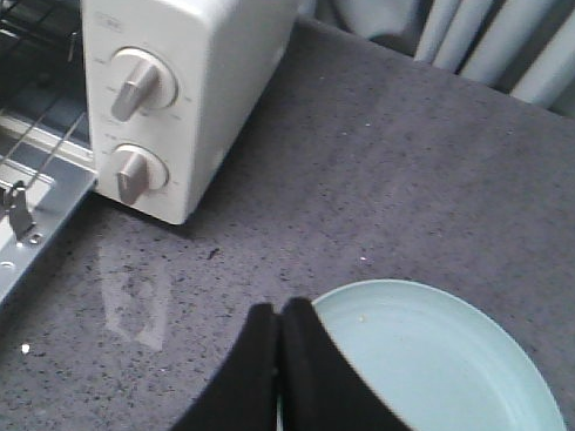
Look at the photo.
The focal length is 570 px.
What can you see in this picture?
A pale green plate sits on a dark speckled countertop beside a white appliance with two knobs and a metal rack, with the dark gripper at the bottom of the view.
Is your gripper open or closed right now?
It looks closed
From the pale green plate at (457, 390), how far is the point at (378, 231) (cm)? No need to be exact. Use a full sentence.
In the real scene, the pale green plate at (457, 390) and the point at (378, 231) are separated by 13 centimeters, point to point.
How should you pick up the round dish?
Grip it gently by the rim
